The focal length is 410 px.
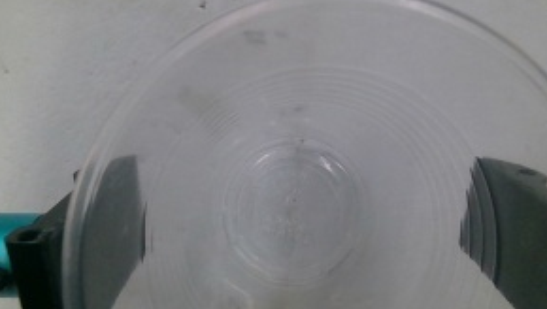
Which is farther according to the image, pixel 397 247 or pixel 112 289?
pixel 397 247

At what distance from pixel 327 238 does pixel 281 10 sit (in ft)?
0.27

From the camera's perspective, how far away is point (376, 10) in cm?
14.4

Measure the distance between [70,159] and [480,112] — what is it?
0.14 meters

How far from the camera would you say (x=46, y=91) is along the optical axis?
0.14 metres

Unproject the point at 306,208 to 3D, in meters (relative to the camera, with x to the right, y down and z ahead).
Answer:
(0.012, 0.019, 0.144)

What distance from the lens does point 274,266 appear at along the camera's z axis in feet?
0.47

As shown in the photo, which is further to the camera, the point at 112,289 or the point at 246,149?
the point at 246,149

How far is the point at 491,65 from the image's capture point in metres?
0.14

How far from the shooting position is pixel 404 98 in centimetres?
14.8

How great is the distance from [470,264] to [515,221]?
0.06m

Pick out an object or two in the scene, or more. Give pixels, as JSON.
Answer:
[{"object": "clear plastic cup", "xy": [291, 202]}]

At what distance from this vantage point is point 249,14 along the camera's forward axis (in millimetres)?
148

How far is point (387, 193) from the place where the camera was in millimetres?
146

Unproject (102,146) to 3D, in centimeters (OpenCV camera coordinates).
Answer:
(-5.8, -0.3, 13.8)

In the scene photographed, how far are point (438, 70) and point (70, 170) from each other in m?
0.13

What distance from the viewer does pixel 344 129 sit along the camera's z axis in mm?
147
